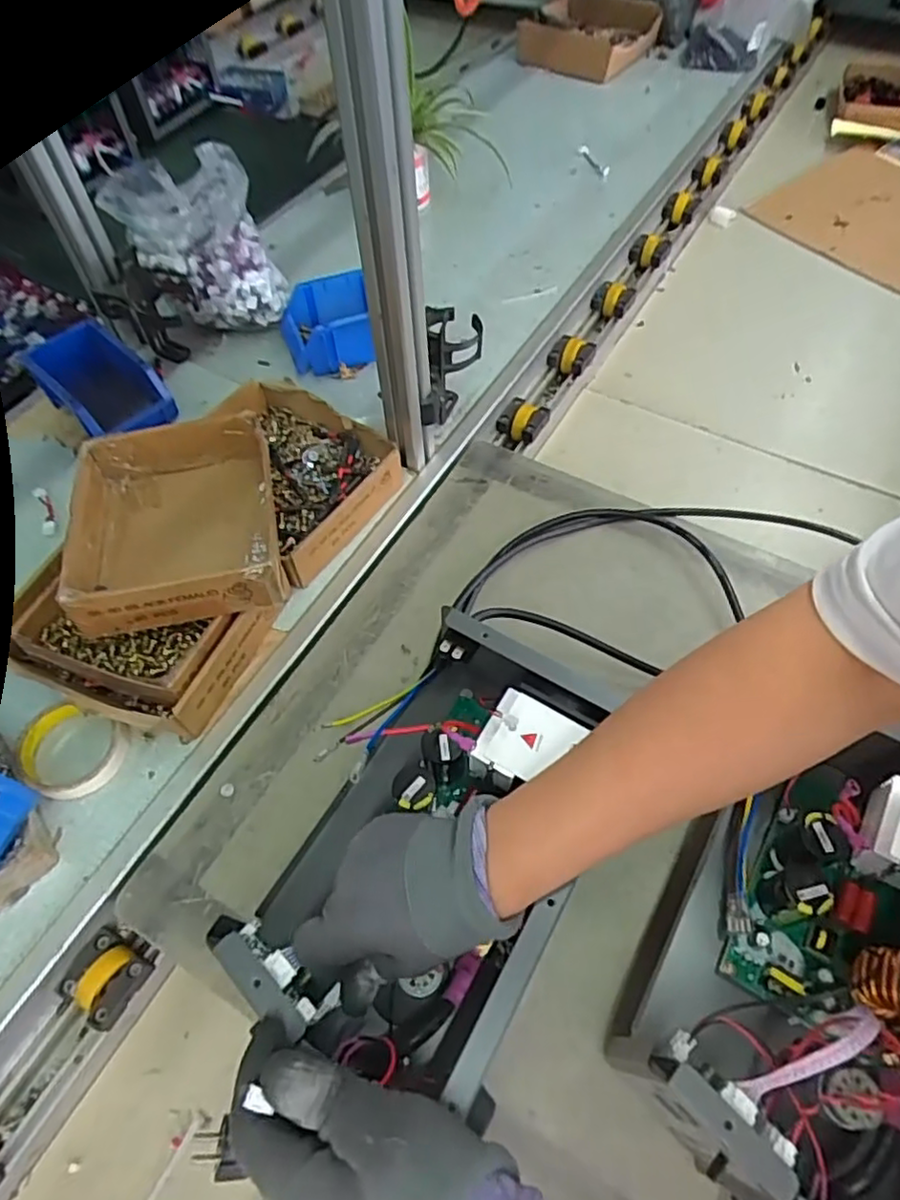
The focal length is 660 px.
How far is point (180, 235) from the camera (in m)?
0.746
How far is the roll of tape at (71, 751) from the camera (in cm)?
57.7
